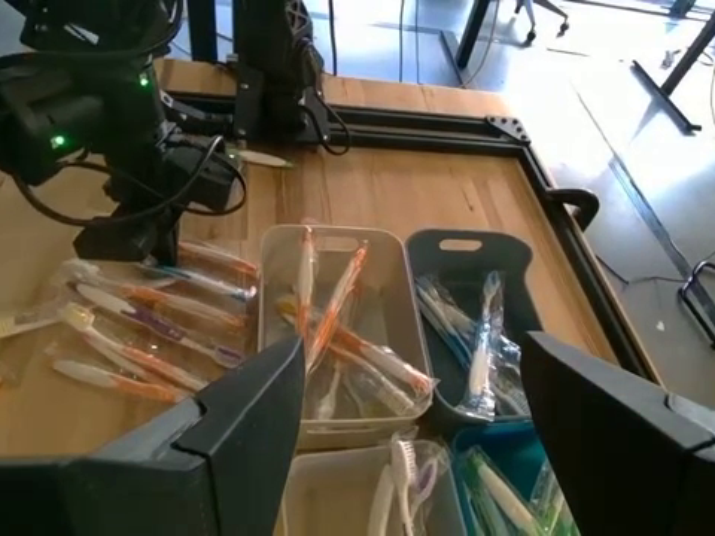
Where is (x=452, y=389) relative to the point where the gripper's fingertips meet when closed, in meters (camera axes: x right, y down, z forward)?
(0.078, 0.100, 0.360)

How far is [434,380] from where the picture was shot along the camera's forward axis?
14.70 inches

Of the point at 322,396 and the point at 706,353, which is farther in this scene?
the point at 706,353

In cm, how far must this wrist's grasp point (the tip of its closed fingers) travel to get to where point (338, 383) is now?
31.9

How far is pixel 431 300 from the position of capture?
1.635ft

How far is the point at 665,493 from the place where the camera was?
0.061 m

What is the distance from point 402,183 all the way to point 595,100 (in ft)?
8.468

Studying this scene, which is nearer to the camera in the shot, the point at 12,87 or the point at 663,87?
the point at 12,87

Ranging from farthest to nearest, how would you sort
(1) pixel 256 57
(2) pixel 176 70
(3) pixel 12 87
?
(2) pixel 176 70 > (1) pixel 256 57 > (3) pixel 12 87

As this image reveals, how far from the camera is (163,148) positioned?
40.8cm

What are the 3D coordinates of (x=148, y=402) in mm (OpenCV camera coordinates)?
(-177, 114, 414)

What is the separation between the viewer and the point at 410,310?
433mm

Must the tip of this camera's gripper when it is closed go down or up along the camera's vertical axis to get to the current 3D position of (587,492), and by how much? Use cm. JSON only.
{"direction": "down", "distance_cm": 1.9}

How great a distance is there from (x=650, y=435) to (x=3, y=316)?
0.520 meters

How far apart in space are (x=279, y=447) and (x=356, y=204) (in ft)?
1.784

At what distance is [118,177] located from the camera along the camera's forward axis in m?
0.415

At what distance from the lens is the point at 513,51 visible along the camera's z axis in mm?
2896

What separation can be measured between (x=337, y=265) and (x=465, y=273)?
145 mm

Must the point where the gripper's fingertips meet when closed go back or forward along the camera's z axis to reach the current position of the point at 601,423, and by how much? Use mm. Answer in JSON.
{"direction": "back", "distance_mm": 35}

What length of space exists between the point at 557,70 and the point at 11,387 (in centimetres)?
315.3

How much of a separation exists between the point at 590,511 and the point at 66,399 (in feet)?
1.432

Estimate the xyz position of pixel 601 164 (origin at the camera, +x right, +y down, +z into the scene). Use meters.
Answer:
(1.206, -0.512, 2.323)

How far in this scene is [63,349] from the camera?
0.429 meters

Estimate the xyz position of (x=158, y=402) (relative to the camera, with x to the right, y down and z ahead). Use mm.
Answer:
(-168, 114, 414)

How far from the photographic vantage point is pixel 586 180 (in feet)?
7.257

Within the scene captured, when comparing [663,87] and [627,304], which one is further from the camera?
[663,87]

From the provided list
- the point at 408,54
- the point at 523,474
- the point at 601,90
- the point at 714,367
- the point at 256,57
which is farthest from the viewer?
the point at 601,90
